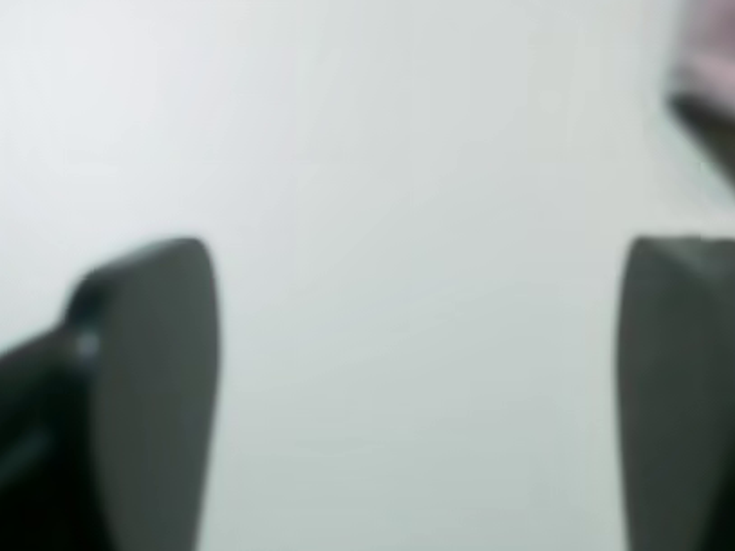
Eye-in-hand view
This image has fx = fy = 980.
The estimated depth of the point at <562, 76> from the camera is 24.8 centimetres.
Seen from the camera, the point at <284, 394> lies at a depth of 21.5 centimetres.
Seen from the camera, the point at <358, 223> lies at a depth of 22.8 centimetres.
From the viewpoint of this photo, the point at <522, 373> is 22.6 centimetres away.
